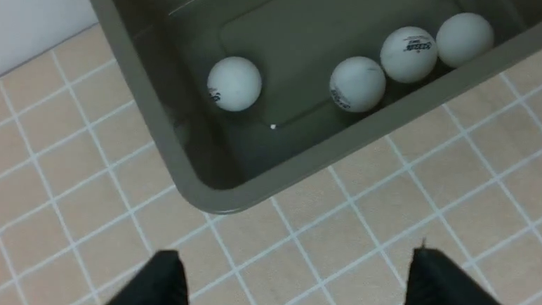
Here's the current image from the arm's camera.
<question>So how far away from us is the spot at pixel 291,67 in this picture? (in m)</question>
<answer>about 0.487 metres</answer>
<question>Please determine how far apart the spot at pixel 20,185 and the spot at pixel 201,263 are. (in m)</question>
<answer>about 0.158 metres</answer>
<question>What distance is there between the spot at pixel 29,74 and the spot at pixel 215,17? (in m)</question>
<answer>about 0.159 metres</answer>
<question>If I'm looking through this camera, how far away is the spot at pixel 102,238? (in m)</question>
<answer>about 0.473 metres</answer>
<question>How much distance lies between the spot at pixel 102,238 and the spot at pixel 142,124, point to point? (in m)</question>
<answer>about 0.091 metres</answer>
<question>How far off is the spot at pixel 201,263 from whoever took this picture? (in m)</question>
<answer>about 0.457 metres</answer>
